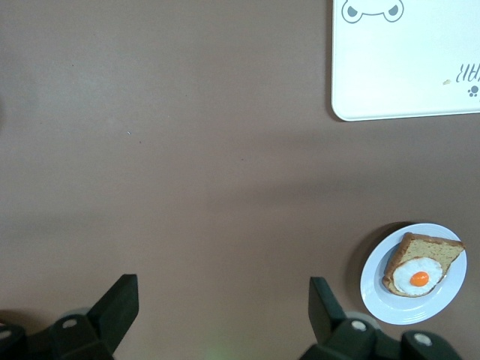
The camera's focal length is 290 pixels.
**I need the width of the fried egg. Report lengths in inches.**
3.7

**Roughly how far is the fried egg located at (x=418, y=274) from the round white plate located at (x=394, y=309) in the actual scene in inches?**
3.7

